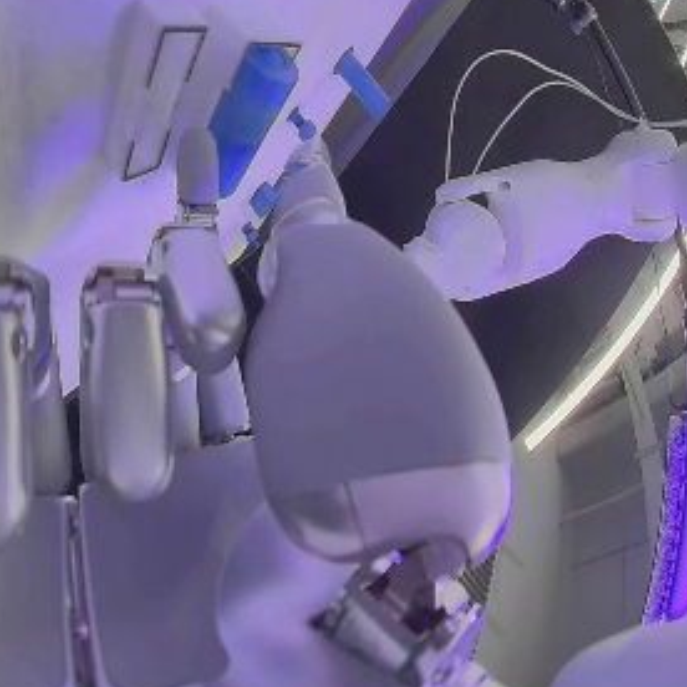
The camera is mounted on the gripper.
Question: Next, the distance between the surface at (499, 347) and the surface at (115, 247).
a. 68 cm b. 111 cm
Answer: b

Question: which of the surface at (115, 247) and the surface at (200, 21) does the camera see from farther away
a. the surface at (200, 21) b. the surface at (115, 247)
Answer: b

Question: What's the depth of the surface at (222, 98) in this frame?
a. 10 cm b. 19 cm
Answer: a

Question: The surface at (100, 115) is how far from the camera?
a. 4 cm b. 8 cm c. 15 cm d. 2 cm
Answer: b

